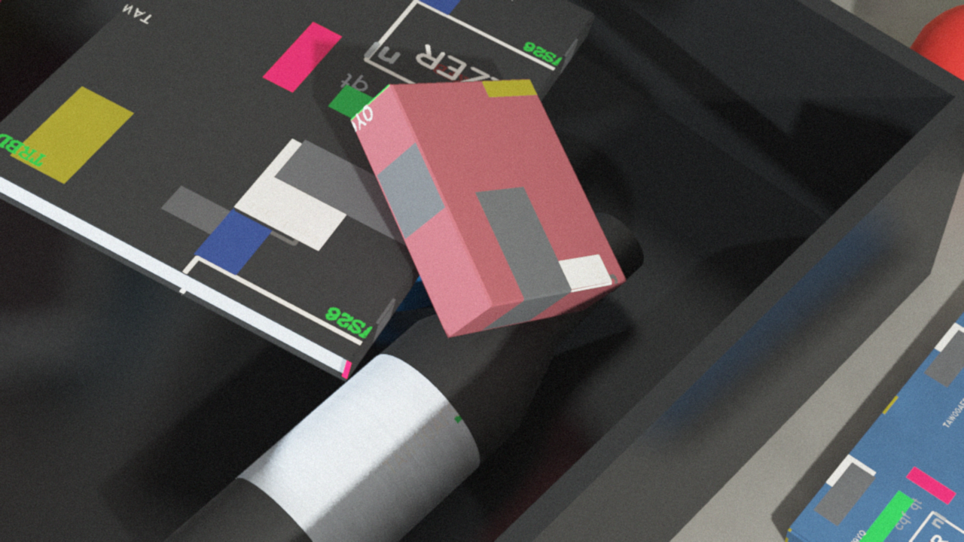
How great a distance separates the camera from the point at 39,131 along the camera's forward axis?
2.034ft

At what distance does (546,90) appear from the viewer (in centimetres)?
71.4

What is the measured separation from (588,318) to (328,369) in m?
0.164

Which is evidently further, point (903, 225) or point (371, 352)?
point (371, 352)

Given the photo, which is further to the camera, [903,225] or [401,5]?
[401,5]

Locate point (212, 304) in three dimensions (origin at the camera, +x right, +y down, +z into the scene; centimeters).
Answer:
(-9.8, 1.2, 60.1)

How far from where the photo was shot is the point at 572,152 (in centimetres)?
77.5

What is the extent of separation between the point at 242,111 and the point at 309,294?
0.094m

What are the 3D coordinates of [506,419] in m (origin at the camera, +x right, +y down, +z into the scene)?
(0.010, 0.059, 0.651)

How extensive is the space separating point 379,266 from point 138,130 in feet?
0.354

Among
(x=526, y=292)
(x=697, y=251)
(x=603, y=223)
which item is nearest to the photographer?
(x=526, y=292)

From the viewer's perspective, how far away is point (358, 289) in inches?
23.89

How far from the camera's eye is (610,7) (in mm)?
766

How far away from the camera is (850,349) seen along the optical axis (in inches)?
27.67

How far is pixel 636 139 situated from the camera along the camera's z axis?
778 millimetres

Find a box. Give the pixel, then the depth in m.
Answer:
(486, 202), 0.613 m

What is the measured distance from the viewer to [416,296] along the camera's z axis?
721 millimetres

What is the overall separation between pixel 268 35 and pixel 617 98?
189 mm
